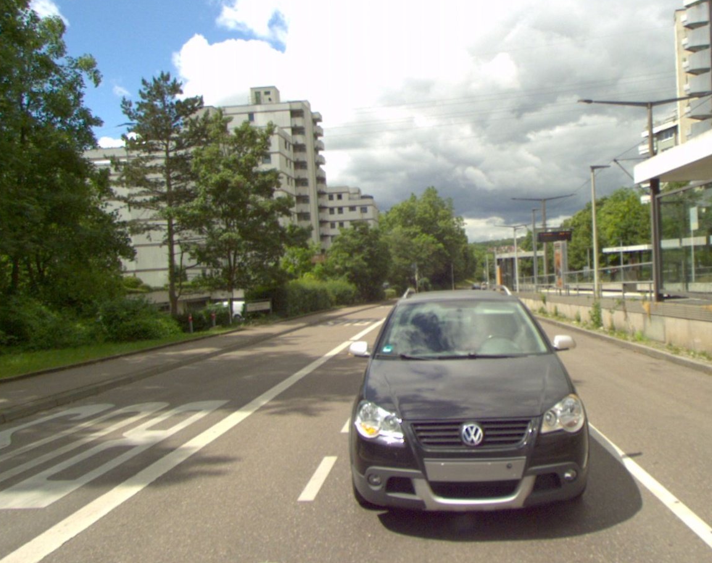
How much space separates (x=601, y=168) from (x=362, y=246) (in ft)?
116

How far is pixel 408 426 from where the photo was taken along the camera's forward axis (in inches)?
137

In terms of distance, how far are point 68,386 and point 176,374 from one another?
215cm

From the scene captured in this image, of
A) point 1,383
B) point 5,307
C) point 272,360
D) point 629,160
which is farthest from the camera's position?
point 629,160

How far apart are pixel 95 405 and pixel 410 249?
216 feet

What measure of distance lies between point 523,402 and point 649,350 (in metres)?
9.12

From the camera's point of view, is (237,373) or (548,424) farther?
(237,373)

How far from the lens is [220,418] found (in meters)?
7.81

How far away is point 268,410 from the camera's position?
813 centimetres

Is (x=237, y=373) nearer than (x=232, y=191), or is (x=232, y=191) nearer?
(x=237, y=373)

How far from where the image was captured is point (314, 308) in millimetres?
35157

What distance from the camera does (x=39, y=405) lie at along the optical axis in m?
8.91

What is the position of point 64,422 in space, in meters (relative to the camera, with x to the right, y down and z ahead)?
(-3.90, 1.94, 8.28)

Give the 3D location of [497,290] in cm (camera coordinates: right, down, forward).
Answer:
(1271, 79, 4801)

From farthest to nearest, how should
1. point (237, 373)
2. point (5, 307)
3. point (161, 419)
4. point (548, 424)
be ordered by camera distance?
point (5, 307)
point (237, 373)
point (161, 419)
point (548, 424)

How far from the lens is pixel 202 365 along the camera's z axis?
13.7 m

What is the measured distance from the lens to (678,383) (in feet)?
26.9

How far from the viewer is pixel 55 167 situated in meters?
26.3

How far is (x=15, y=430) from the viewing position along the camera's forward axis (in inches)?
313

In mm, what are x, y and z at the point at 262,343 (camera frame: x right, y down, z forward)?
(-2781, 1974, 18308)

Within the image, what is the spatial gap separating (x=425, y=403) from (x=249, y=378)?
7910 mm

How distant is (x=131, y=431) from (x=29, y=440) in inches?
42.2

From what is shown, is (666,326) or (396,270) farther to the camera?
(396,270)
